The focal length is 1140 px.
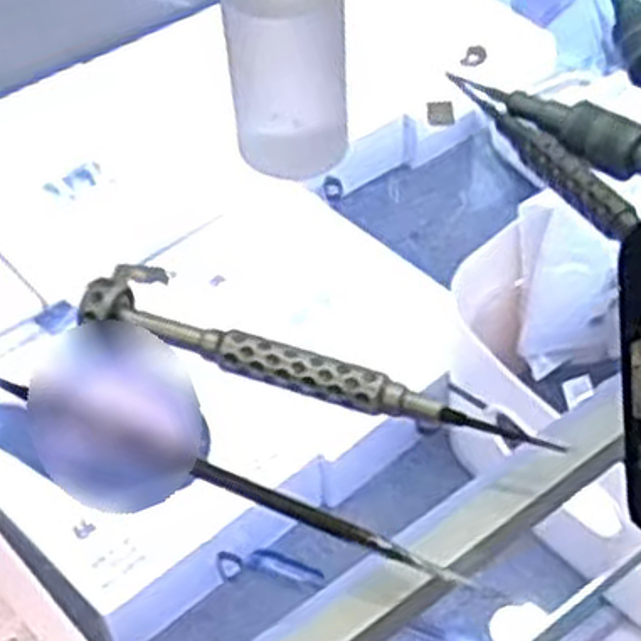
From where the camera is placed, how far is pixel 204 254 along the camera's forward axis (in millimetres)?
664

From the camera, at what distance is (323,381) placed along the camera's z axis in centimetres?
29.0

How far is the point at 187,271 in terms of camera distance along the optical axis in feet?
2.178

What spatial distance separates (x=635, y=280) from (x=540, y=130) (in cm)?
11.8

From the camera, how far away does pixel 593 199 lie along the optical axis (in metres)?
0.333

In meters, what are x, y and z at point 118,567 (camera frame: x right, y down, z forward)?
(-0.095, 0.116, 0.528)

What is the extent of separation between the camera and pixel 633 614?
54.2 cm

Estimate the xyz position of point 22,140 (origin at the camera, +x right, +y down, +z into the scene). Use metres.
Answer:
(-0.186, -0.110, 0.748)

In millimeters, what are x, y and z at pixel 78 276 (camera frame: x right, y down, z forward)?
(-137, -23, 663)

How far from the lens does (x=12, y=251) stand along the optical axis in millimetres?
679

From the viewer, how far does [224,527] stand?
0.557 m

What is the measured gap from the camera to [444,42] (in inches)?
35.64

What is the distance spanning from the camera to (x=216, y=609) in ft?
1.828
